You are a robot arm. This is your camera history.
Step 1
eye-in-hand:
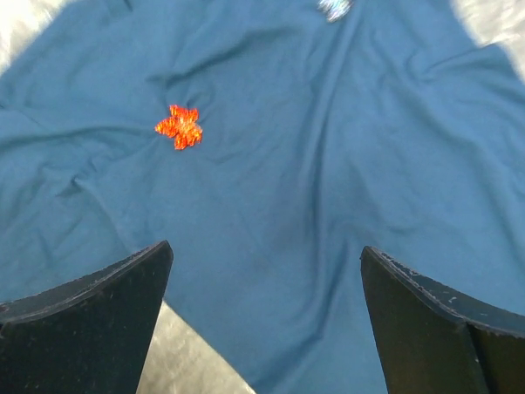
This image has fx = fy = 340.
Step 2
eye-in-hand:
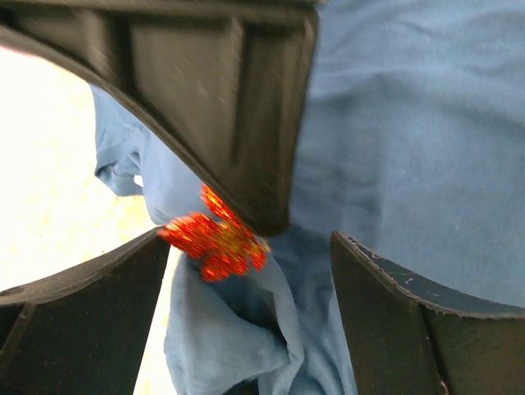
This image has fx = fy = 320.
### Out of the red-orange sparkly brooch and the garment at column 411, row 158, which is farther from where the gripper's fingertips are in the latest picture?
the garment

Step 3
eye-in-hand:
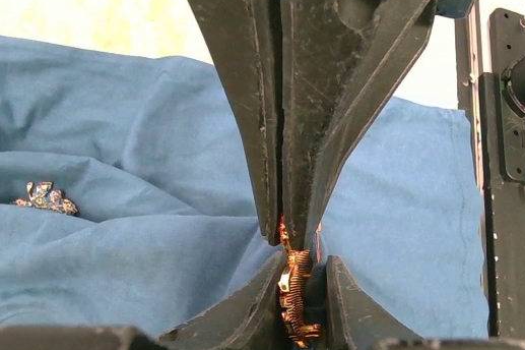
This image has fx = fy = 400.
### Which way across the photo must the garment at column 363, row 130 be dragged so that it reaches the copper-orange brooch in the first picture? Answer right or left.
left

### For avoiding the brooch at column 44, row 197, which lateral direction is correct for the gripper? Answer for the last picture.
right

